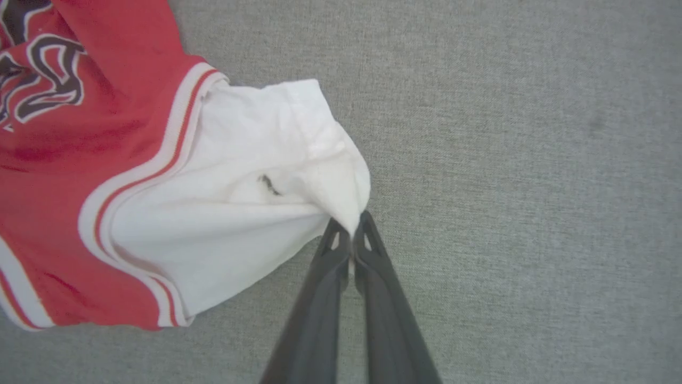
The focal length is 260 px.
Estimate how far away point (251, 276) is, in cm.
12.9
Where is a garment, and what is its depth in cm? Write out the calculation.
Location: (173, 169)
Endpoints: (184, 53), (184, 325)
Span in the image = 325 - 53 = 272 px
Physical span ≈ 14.4 cm
Depth = focal length * physical span / span in the image = 260 * 14.4 / 272 = 13.8 cm
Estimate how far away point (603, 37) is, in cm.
14.3
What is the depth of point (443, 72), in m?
0.140
